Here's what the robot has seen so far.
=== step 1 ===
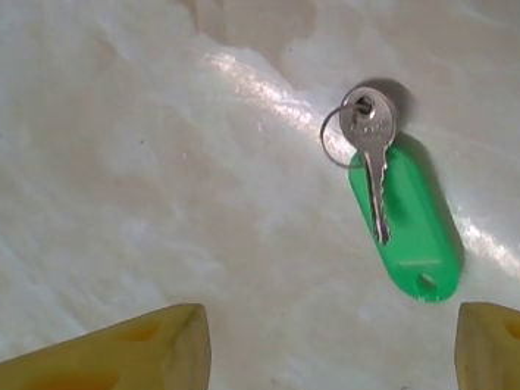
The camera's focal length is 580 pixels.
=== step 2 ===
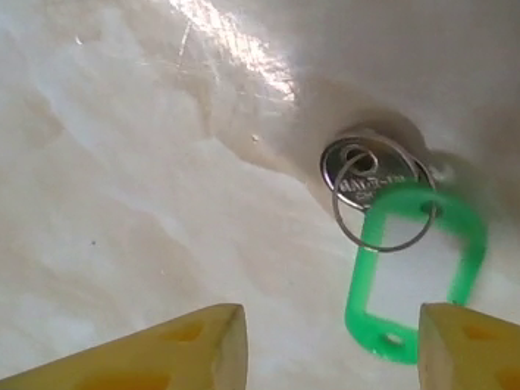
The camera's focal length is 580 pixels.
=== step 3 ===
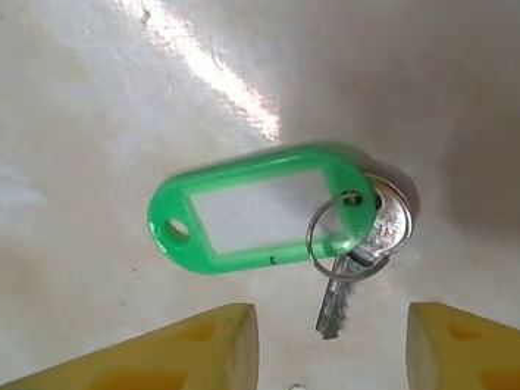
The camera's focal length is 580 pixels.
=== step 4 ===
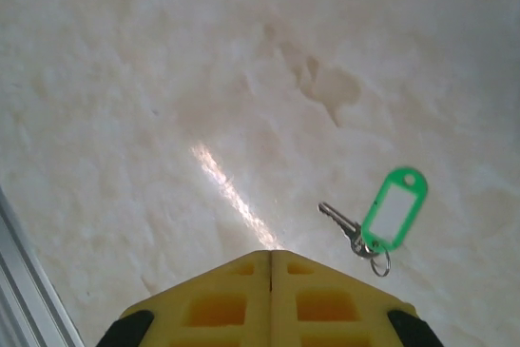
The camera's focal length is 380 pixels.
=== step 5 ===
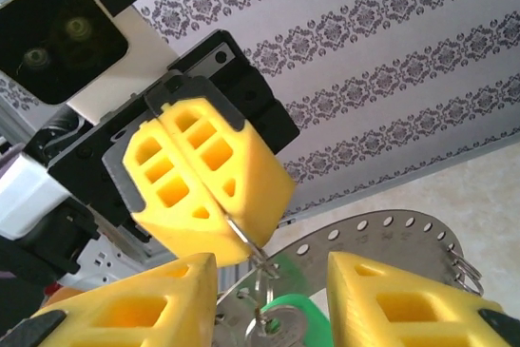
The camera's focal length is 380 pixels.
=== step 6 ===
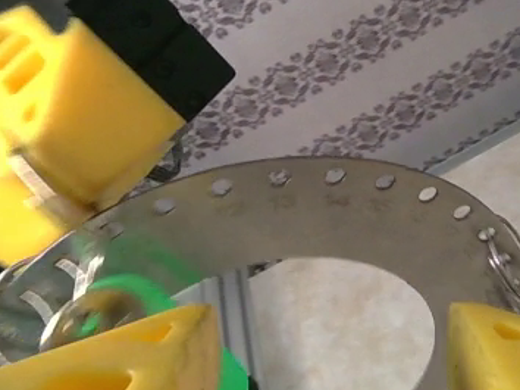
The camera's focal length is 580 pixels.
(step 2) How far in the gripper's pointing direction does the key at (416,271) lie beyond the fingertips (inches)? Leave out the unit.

0.8

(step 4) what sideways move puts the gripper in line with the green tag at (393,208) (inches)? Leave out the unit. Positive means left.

-2.7

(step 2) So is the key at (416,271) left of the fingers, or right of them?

right

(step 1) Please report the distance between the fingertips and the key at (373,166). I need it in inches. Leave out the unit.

2.6

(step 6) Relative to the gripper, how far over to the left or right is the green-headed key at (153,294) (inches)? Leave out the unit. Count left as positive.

1.2

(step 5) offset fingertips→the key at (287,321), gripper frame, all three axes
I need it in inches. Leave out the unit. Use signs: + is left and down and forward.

(-0.2, 0.9, 0.1)

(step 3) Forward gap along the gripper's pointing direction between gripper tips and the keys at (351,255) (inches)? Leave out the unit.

0.8

